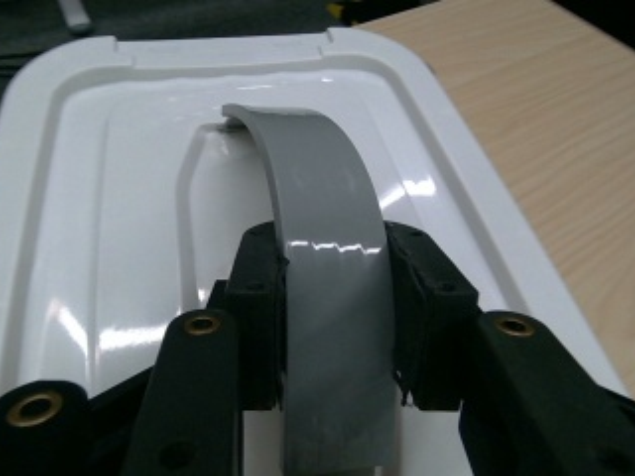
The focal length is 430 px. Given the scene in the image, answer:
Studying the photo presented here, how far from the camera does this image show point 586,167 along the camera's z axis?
35.9 centimetres

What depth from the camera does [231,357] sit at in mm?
63

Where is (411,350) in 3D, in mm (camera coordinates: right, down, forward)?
(18, 22, 84)

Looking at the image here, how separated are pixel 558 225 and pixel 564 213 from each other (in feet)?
0.047

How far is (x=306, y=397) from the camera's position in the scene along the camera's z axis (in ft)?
0.292

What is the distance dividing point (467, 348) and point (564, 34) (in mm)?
519

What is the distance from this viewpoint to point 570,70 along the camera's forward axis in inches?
17.13

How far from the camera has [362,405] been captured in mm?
91

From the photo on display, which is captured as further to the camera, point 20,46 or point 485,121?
point 20,46

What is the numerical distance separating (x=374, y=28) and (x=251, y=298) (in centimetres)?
43.4

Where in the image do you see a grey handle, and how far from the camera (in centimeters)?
[322, 209], 10.7 centimeters

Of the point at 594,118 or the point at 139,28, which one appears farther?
the point at 139,28

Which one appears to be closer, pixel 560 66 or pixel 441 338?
pixel 441 338

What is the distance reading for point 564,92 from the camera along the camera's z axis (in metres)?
0.413

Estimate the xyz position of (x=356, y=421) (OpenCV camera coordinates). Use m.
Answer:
(0.008, 0.039, 0.091)

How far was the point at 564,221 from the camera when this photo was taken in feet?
1.063

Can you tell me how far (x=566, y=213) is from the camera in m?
0.328

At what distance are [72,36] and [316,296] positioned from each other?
64.59 inches
